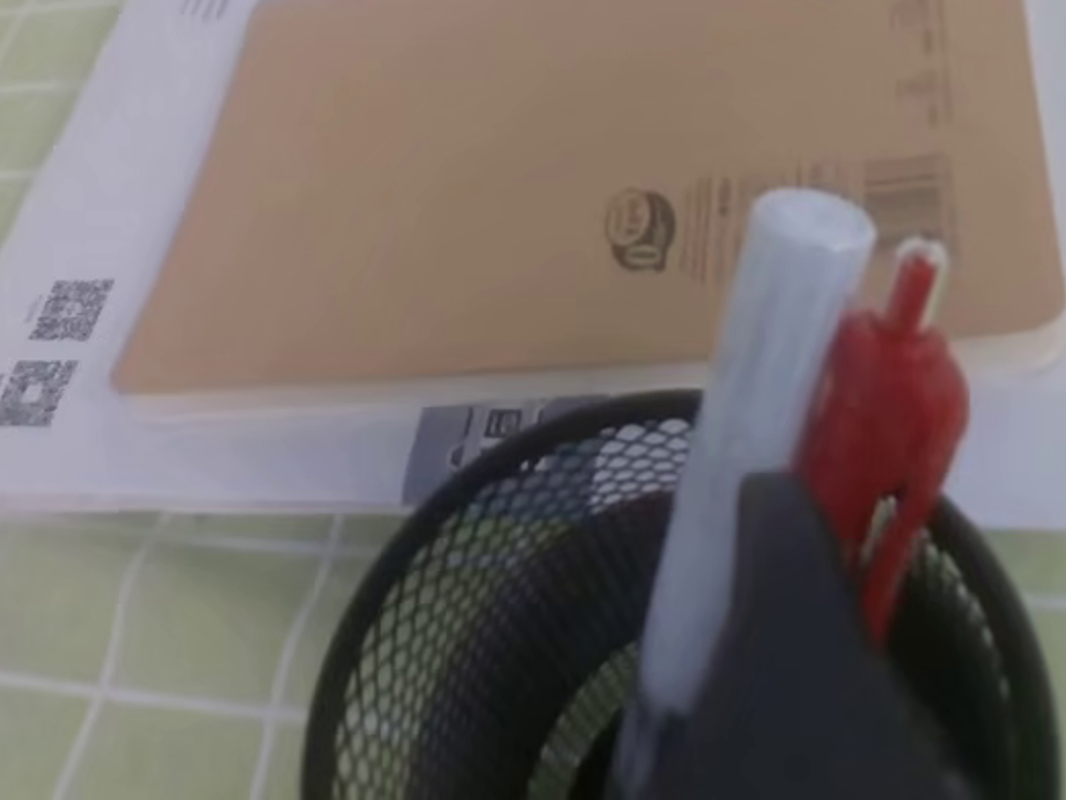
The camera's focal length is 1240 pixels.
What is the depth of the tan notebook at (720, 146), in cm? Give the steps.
Actual span ≈ 21.3 cm
Edge pixels: (182, 219), (1035, 104)
Span in the image = √((1035 − 182)² + (219 − 104)²) = 861 px
Distance from the camera = focal length × actual span ÷ span in the image = 1240 × 21.3 ÷ 861 = 30.7 cm
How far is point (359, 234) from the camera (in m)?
0.308
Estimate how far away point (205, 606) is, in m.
0.299
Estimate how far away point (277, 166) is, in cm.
33.2
